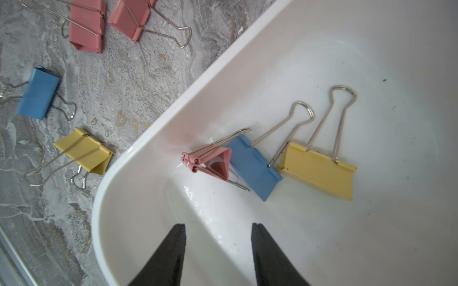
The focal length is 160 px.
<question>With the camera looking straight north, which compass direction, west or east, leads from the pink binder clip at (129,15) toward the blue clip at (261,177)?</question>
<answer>East</answer>
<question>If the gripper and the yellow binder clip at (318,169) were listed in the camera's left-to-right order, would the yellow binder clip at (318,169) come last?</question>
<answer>Yes</answer>
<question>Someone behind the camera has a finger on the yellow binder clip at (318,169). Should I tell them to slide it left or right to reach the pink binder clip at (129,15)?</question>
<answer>Left</answer>
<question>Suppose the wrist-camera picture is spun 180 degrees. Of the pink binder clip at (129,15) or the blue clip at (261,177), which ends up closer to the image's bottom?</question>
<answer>The pink binder clip</answer>
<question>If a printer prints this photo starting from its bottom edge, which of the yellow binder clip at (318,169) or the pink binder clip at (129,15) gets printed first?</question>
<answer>The yellow binder clip</answer>
